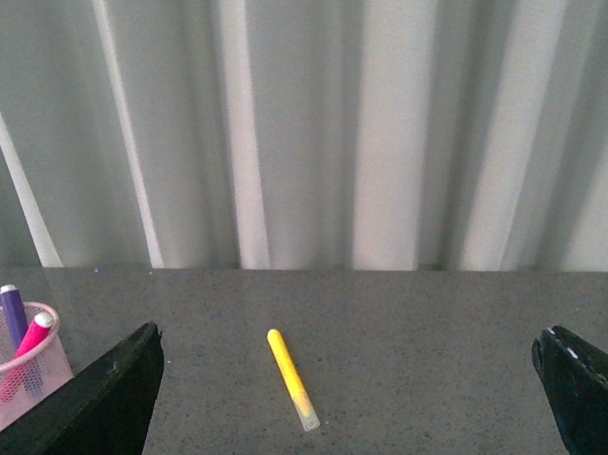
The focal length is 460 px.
In the wrist camera image, the vertical offset of the yellow marker from the gripper's pointing line is 11.1 inches down.
Lining my fingers up with the yellow marker takes a sideways move of 0.9 inches left.
Measured from the camera, the yellow marker is 18.0 inches away.
